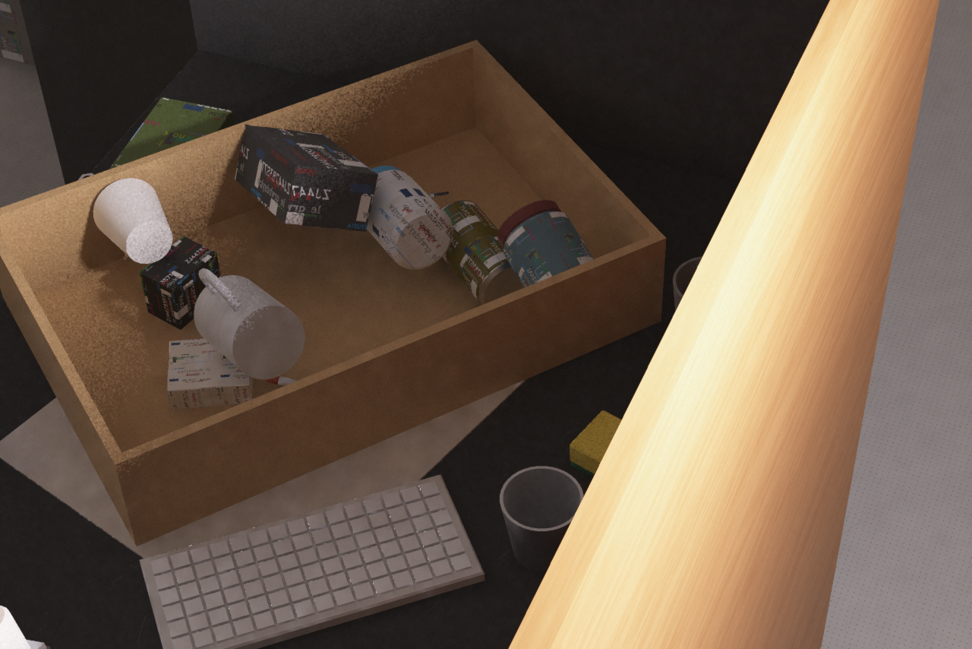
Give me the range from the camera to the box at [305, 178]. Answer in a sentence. The box at [305, 178] lies at roughly 6.1 ft from the camera.
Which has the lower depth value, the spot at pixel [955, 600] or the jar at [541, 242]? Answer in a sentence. The nearer to the camera, of the spot at pixel [955, 600] and the jar at [541, 242], is the jar at [541, 242].
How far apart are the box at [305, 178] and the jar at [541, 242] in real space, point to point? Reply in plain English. Straight-line distance, the box at [305, 178] to the jar at [541, 242]: 0.8 ft.
